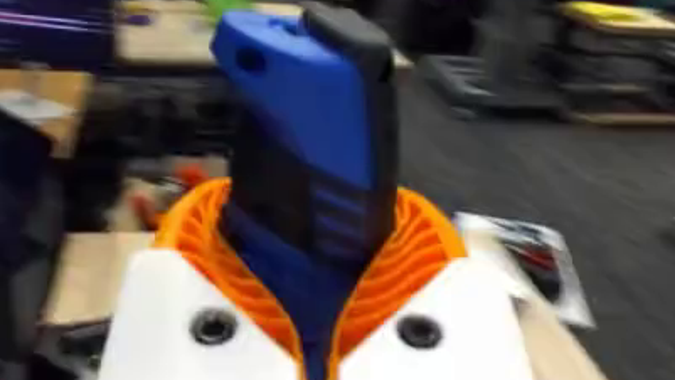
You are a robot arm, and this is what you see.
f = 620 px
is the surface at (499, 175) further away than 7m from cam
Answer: No
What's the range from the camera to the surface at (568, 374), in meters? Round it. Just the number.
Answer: 0.9
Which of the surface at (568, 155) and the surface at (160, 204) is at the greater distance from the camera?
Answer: surface at (568, 155)
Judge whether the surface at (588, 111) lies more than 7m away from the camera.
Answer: No
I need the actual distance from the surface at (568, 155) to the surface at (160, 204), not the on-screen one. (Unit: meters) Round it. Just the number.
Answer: 3.0
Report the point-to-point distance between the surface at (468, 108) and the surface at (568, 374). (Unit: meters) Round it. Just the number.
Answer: 3.4
